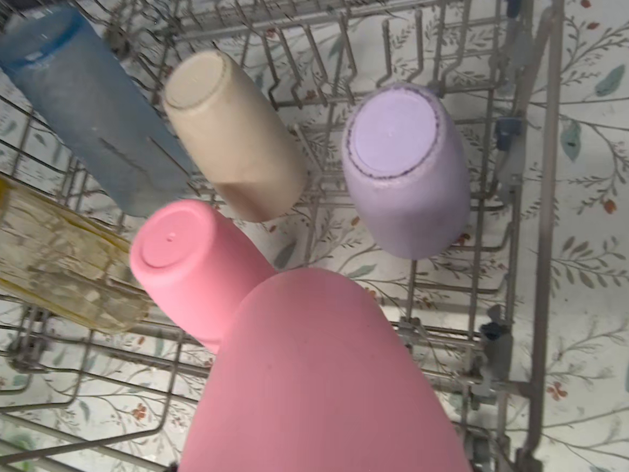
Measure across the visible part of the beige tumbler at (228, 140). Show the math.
Actual size ≈ 6.6 cm
Edges: (195, 163), (274, 110)
Apparent size = √((274 − 195)² + (163 − 110)²) = 95 px
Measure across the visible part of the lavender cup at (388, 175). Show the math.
Actual size ≈ 6.3 cm
Edges: (347, 185), (464, 158)
Apparent size = √((464 − 347)² + (185 − 158)²) = 120 px
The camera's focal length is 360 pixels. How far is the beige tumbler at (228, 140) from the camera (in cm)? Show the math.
Depth = focal length × actual size ÷ apparent size = 360 × 6.6 ÷ 95 = 25.0 cm
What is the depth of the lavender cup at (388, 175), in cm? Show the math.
Depth = focal length × actual size ÷ apparent size = 360 × 6.3 ÷ 120 = 18.9 cm
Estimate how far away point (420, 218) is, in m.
0.197
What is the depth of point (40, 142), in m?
0.520
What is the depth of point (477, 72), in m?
0.333
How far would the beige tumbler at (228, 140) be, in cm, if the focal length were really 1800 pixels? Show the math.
Depth = focal length × actual size ÷ apparent size = 1800 × 6.6 ÷ 95 = 125.1 cm
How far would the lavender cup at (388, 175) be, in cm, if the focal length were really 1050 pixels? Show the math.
Depth = focal length × actual size ÷ apparent size = 1050 × 6.3 ÷ 120 = 55.1 cm
